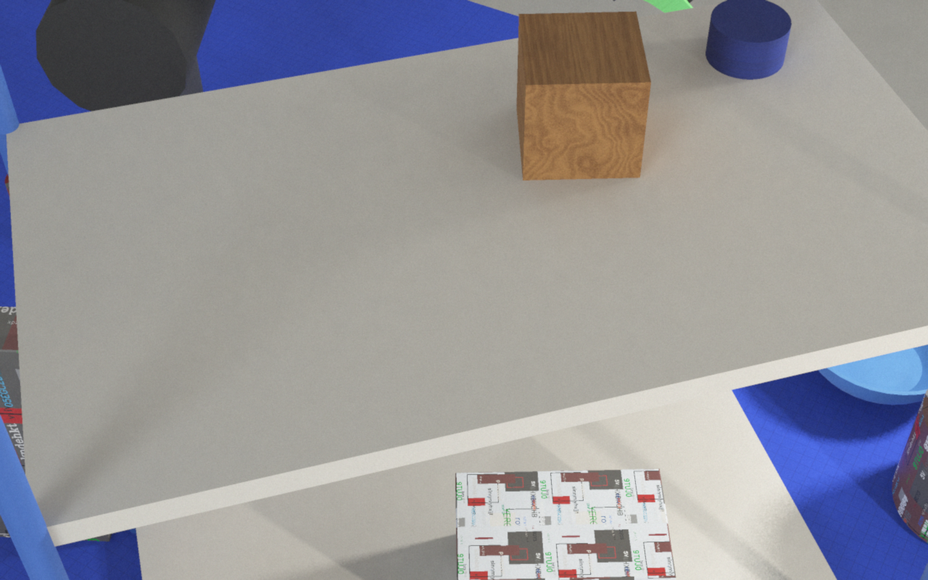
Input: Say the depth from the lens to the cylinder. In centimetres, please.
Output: The depth is 62.1 centimetres.
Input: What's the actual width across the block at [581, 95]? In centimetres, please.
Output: I'd say 5.7 centimetres.
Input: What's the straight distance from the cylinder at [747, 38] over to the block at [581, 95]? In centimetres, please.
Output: Approximately 11.7 centimetres.
